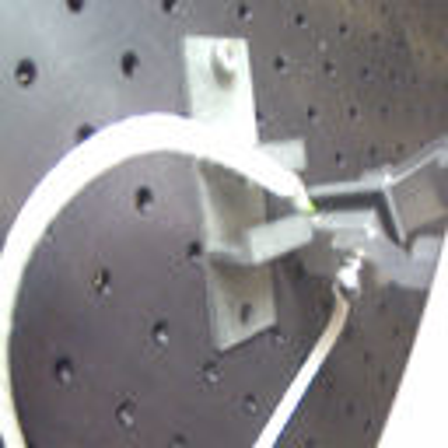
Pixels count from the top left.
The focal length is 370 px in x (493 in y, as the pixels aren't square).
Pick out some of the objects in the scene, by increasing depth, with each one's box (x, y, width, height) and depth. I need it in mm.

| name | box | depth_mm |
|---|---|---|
| gray metal bracket | [182, 38, 130, 312] | 125 |
| silver screw | [210, 42, 28, 38] | 126 |

